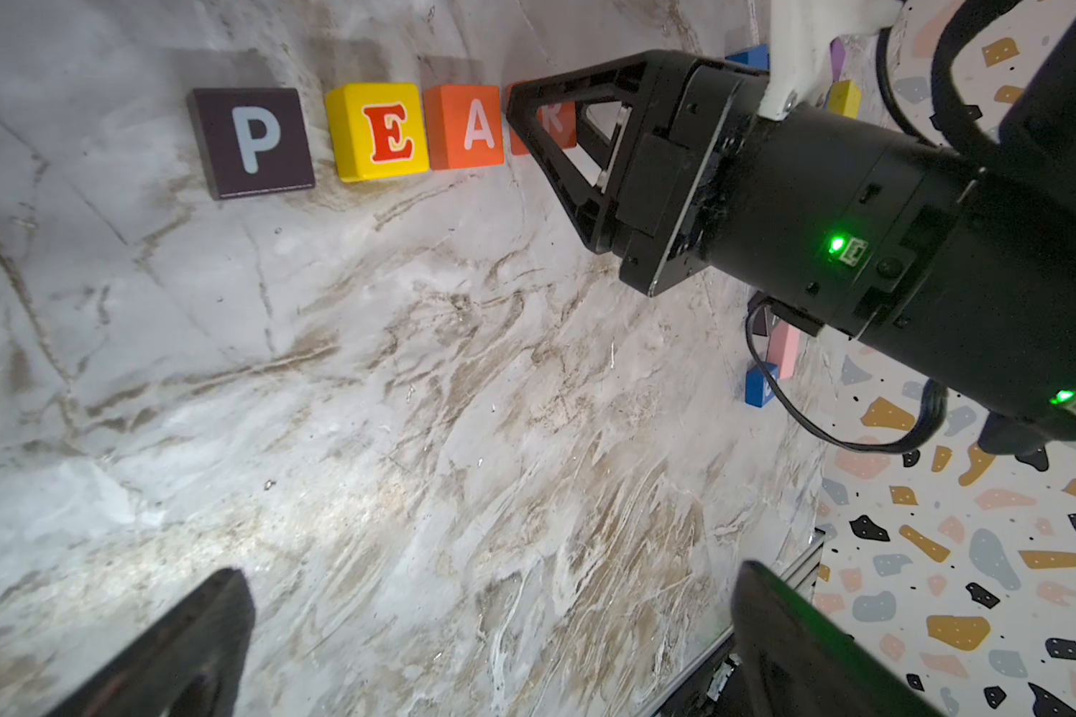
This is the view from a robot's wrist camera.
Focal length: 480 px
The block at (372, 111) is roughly 3.2 cm across.
